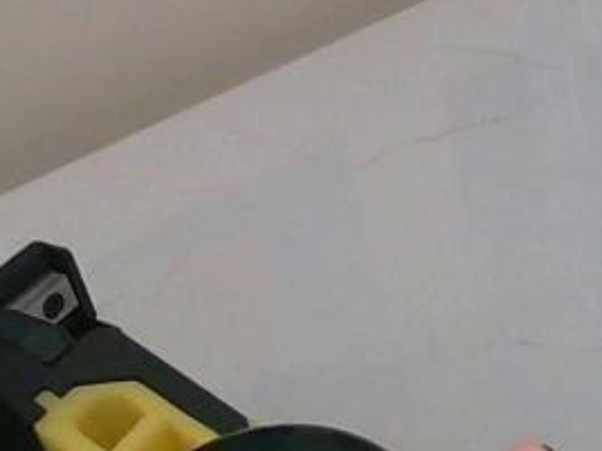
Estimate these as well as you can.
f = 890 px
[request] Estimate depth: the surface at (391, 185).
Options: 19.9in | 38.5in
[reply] 19.9in
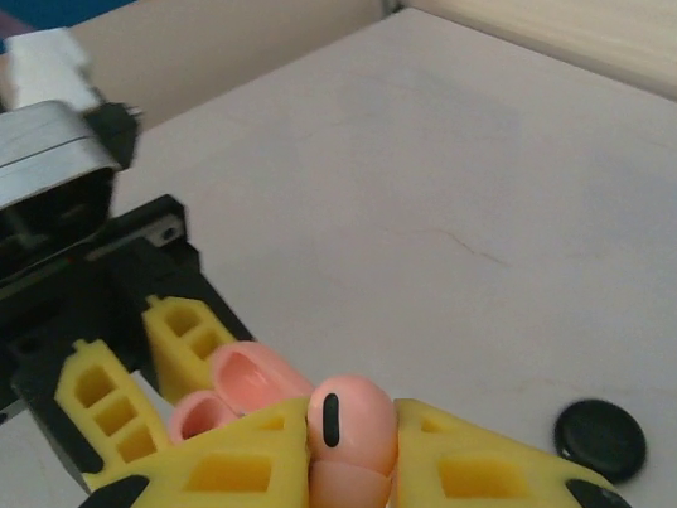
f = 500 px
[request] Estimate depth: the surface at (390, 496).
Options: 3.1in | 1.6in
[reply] 3.1in
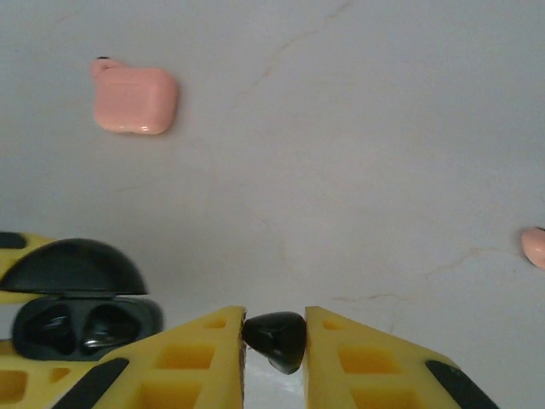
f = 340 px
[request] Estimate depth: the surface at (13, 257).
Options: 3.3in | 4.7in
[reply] 4.7in
